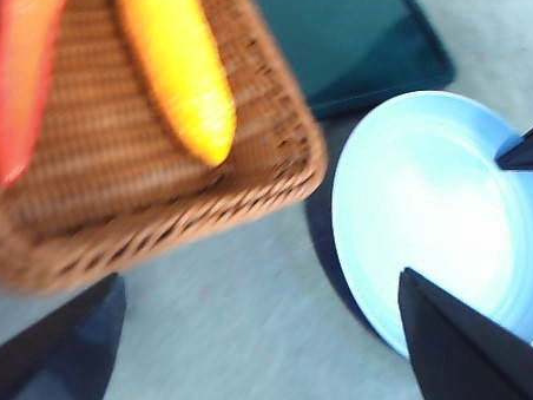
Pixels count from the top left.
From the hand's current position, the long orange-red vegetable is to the left.
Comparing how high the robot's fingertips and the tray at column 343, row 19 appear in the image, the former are lower.
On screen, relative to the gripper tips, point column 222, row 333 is lower.
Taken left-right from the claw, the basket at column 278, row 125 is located 8 mm right.
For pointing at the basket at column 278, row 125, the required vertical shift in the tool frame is down.
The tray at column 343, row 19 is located 411 mm from the end effector's fingertips.
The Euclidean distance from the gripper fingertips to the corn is 222 mm.
